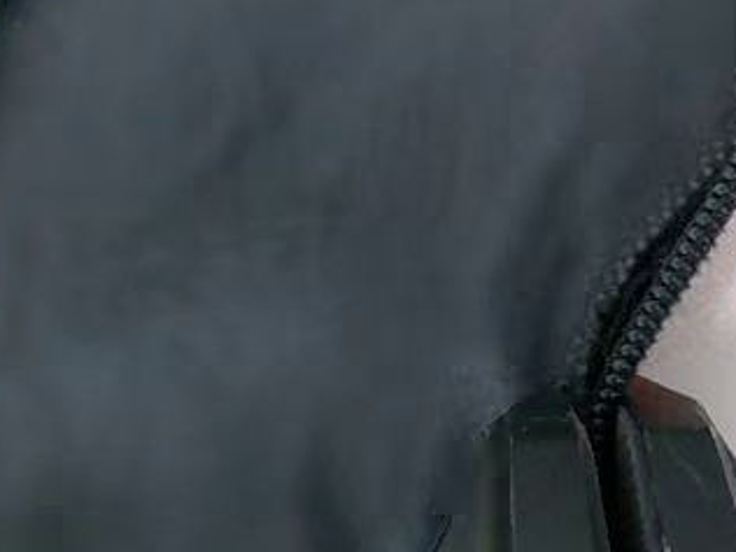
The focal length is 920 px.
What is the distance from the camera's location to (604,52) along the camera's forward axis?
100 mm

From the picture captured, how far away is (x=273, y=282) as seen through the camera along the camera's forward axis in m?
0.13

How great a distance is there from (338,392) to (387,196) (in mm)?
25

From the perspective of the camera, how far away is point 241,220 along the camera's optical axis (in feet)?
0.44

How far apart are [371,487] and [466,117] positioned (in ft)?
0.15

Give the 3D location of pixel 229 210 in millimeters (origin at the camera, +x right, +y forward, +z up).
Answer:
(-19, 135, 9)

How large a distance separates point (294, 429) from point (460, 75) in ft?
0.16

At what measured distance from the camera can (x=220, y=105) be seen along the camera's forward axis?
0.458ft

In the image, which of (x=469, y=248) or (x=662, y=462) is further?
(x=469, y=248)

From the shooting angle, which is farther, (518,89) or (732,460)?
(518,89)

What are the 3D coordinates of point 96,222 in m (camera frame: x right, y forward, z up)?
(-0.042, 0.151, 0.008)

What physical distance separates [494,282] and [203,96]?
60 mm

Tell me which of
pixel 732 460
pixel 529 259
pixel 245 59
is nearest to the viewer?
pixel 732 460

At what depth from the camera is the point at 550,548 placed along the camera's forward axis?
6.4 cm

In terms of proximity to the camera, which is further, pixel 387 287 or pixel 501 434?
pixel 387 287

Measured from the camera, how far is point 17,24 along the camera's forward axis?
17.3 cm

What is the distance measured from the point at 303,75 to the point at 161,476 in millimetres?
59

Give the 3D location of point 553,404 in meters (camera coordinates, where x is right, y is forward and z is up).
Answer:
(0.016, 0.079, -0.011)

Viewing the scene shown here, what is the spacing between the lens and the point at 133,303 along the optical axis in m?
0.14

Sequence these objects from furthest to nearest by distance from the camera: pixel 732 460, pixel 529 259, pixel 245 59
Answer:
pixel 245 59 → pixel 529 259 → pixel 732 460

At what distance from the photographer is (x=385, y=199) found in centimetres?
11.8

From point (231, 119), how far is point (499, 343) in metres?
0.06

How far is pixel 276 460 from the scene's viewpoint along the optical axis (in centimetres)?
11.9
